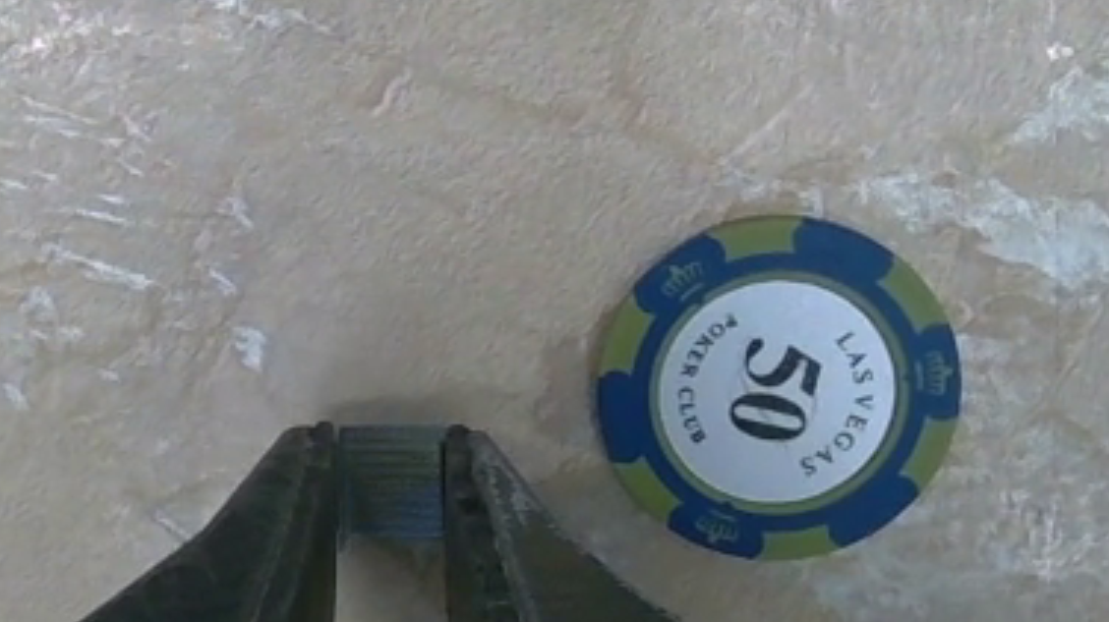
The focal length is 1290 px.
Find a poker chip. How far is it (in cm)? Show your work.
Position in the image: (780, 346)
Edges: (597, 387), (960, 387)
Size in the image = 960 - 597 = 363 px
Real size ≈ 4.0 cm
Depth = focal length * real size / size in the image = 1290 * 4.0 / 363 = 14.2 cm
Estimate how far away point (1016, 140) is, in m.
0.14
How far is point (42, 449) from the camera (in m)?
0.16
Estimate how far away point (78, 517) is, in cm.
15.9
